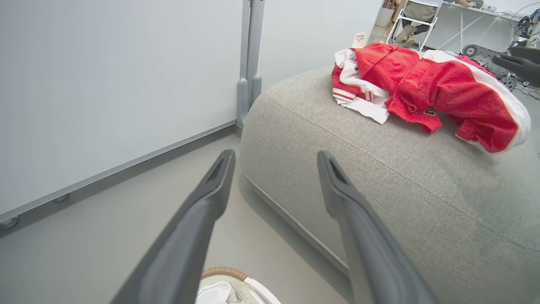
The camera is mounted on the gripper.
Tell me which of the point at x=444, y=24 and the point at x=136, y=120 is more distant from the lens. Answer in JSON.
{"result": "point at x=444, y=24"}
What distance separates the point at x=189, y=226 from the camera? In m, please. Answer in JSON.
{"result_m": 0.067}
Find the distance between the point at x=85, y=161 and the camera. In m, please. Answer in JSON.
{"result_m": 0.470}
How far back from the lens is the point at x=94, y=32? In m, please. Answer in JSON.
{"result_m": 0.366}
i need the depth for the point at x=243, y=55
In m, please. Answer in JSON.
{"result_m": 0.662}
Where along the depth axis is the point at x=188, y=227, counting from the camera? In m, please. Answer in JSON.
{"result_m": 0.066}
